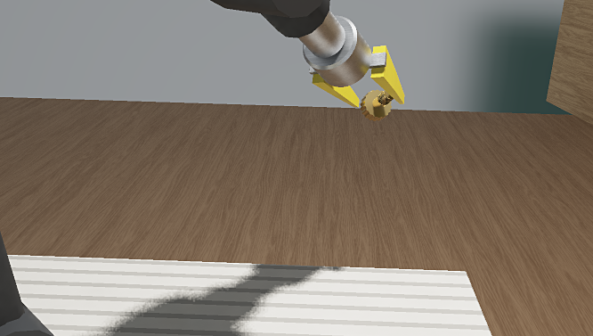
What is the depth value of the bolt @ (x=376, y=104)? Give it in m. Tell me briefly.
Around 0.71 metres.

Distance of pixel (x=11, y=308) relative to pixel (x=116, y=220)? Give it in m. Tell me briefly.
roughly 2.34 metres

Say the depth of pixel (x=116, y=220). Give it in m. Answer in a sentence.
The camera is 2.66 metres from pixel (x=116, y=220).

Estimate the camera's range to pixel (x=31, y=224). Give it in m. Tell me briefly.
Close to 2.62 metres.

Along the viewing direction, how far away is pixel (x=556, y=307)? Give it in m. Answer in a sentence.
I'd estimate 2.04 metres.

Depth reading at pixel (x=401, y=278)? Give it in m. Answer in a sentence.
It's about 0.71 metres away.

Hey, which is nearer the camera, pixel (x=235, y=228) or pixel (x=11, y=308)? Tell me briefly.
Pixel (x=11, y=308), I think.

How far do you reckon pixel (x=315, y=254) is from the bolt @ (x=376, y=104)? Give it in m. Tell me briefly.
About 1.73 metres.

